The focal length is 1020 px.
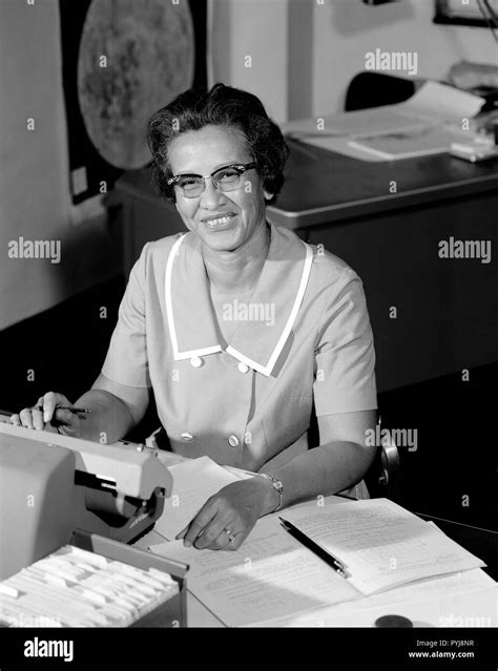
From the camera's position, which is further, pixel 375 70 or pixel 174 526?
pixel 375 70

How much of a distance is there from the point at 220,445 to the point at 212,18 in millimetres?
3703

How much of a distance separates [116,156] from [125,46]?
53 cm

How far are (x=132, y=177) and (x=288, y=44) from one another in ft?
7.01

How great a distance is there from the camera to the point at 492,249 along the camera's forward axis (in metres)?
3.86

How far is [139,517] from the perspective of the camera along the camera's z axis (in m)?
1.52

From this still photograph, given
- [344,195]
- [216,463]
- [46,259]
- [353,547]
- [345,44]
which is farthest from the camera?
[345,44]

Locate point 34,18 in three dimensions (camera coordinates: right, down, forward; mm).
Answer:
(-918, -1356, 4355)

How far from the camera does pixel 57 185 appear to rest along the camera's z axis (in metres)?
4.68

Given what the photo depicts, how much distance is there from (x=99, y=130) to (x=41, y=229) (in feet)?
1.91

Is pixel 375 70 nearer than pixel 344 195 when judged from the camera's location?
No

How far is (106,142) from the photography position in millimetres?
4910

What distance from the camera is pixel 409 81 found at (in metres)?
4.79

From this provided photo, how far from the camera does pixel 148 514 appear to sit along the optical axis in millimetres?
1477

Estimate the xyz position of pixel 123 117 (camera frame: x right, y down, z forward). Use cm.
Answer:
(-61, -107, 499)

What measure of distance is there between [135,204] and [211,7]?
2.00 metres

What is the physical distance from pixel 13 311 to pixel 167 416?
2485 millimetres

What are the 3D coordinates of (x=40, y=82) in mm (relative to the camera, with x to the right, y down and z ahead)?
(-913, -1108, 4461)

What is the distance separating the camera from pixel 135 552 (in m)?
1.31

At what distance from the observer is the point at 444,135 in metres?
4.10

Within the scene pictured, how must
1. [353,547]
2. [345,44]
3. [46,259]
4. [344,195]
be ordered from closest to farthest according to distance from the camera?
[353,547] < [344,195] < [46,259] < [345,44]

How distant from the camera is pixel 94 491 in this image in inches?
55.5

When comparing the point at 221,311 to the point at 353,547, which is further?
the point at 221,311
